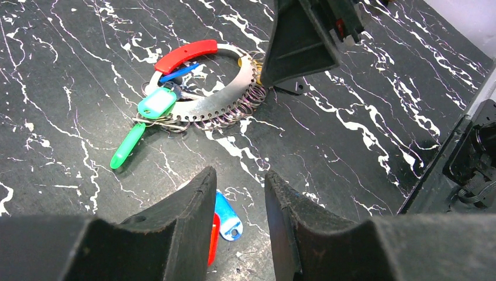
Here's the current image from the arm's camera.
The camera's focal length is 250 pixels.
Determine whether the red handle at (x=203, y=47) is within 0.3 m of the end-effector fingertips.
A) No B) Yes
B
